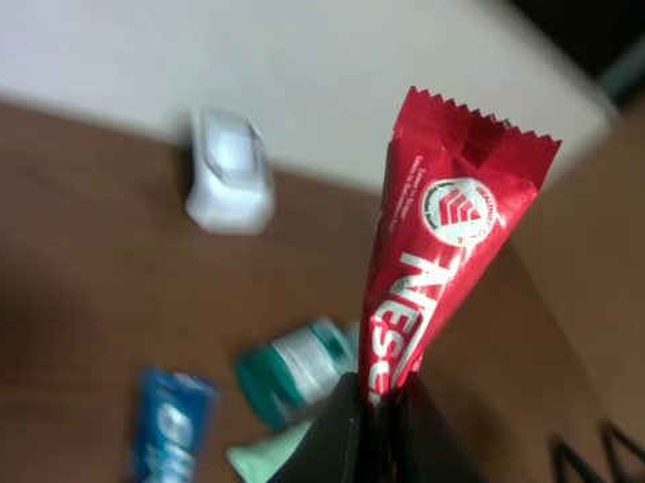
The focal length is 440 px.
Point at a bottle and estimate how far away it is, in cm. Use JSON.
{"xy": [292, 369], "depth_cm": 45.8}
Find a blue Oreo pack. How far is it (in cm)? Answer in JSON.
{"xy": [178, 396], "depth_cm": 38.5}
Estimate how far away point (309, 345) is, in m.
0.495
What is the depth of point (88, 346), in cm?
38.5
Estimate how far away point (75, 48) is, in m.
0.455
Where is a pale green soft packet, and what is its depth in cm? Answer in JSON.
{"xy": [258, 458], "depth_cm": 40.2}
